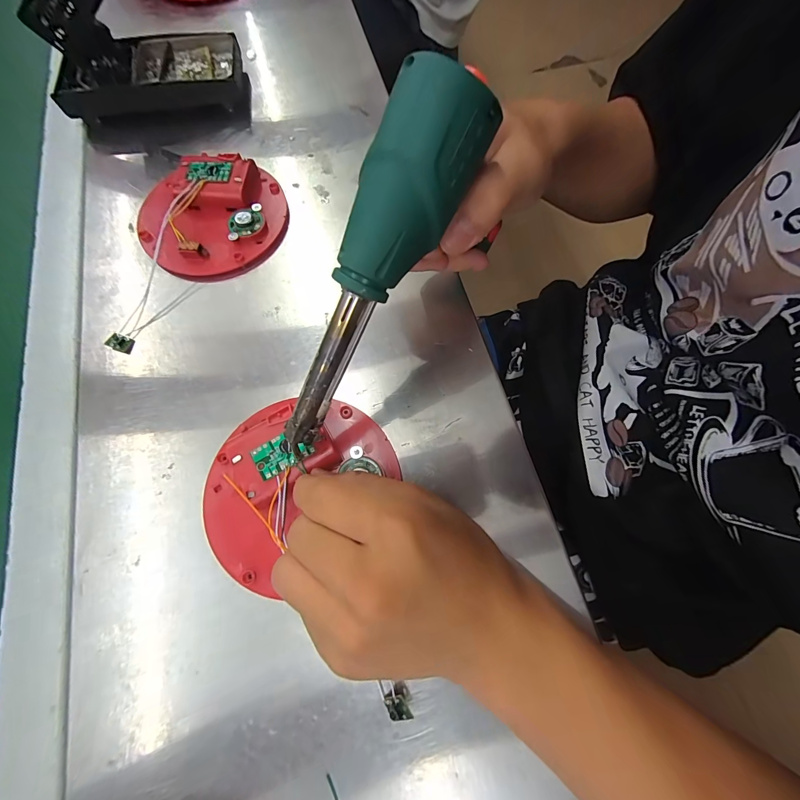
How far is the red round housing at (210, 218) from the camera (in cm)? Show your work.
Edges: (136, 220), (289, 219)
Actual size: about 12.7 cm
Size in the image = sqrt((289 - 136)^2 + (220 - 219)^2) = 153 px
Focal length: about 340 px
Distance = focal length * actual size / size in the image = 340 * 12.7 / 153 = 28.2 cm
